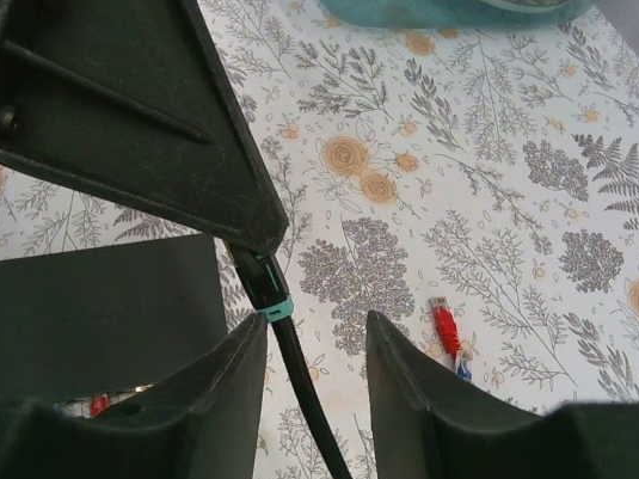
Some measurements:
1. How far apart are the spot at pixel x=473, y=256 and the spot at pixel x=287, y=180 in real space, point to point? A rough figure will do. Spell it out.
one hundred sixty-six millimetres
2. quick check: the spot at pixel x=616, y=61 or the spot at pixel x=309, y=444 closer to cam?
the spot at pixel x=309, y=444
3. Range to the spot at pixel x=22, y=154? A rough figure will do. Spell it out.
one hundred four millimetres
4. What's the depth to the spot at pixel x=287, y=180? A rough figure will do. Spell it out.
three hundred ninety-two millimetres
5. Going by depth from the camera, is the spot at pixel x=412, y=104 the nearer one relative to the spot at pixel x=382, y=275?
nope
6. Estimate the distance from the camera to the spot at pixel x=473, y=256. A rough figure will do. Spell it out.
three hundred eighty-six millimetres
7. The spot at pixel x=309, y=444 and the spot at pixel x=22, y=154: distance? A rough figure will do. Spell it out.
two hundred sixty-six millimetres
